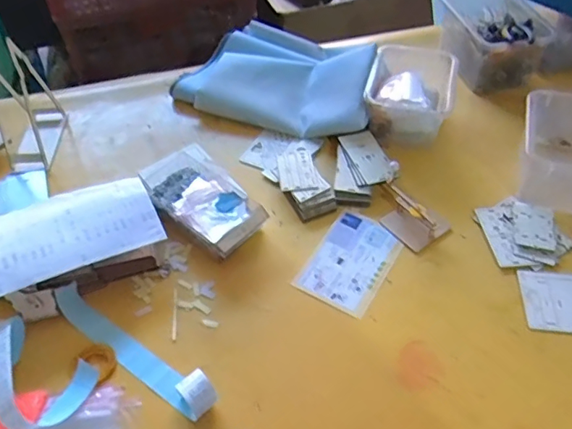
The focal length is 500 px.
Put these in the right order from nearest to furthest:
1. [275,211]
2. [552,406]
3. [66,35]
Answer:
[552,406]
[275,211]
[66,35]

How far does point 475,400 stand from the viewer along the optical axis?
29.08 inches

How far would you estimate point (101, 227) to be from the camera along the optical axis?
0.880 m

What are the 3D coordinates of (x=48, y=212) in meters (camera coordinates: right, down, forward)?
(-0.432, -0.003, 0.916)

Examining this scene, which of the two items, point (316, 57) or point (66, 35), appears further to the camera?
point (66, 35)

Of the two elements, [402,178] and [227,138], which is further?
[227,138]

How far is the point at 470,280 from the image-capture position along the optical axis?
2.918 feet

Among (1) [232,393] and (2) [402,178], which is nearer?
(1) [232,393]

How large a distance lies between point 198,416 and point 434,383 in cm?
35.2

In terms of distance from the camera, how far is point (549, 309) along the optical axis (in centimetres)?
84.0

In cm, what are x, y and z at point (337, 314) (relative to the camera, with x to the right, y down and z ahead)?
(8.7, 16.8, 84.4)

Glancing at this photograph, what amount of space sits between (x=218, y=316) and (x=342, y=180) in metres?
0.385

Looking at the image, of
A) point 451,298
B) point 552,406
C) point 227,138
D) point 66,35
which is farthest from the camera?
point 66,35

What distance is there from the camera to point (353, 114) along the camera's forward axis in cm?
108.6

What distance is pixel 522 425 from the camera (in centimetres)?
71.9

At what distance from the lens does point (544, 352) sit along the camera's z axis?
2.622ft

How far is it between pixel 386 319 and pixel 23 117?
0.896 meters

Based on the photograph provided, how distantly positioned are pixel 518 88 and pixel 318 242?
0.764 m

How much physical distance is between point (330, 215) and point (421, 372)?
0.357 metres

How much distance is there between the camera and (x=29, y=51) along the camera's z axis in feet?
7.088

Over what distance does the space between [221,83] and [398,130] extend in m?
0.442

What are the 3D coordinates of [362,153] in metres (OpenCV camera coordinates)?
(0.163, -0.131, 1.078)

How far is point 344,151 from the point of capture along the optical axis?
1082mm
